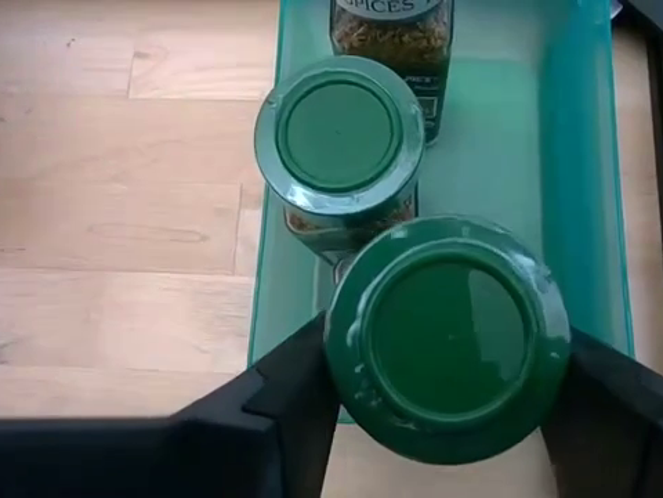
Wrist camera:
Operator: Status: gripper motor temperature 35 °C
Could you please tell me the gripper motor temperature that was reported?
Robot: 35 °C
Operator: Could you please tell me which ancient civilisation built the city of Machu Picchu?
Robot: The Inca
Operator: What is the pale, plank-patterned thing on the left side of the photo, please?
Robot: It is a light wooden surface, such as a floor or tabletop.
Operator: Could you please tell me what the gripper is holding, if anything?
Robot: A jar with a green lid
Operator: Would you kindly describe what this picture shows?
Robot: A black gripper holds a green-lidded jar above a teal plastic tray containing other spice jars, on a light wooden surface.
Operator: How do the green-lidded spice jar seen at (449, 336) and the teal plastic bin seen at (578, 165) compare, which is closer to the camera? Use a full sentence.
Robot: Comparing how far the green-lidded spice jar seen at (449, 336) and the teal plastic bin seen at (578, 165) are from the camera, the nearer is the green-lidded spice jar.
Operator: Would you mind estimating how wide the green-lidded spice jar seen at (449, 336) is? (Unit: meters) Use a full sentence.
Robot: The real width of the green-lidded spice jar seen at (449, 336) is roughly 0.04m.
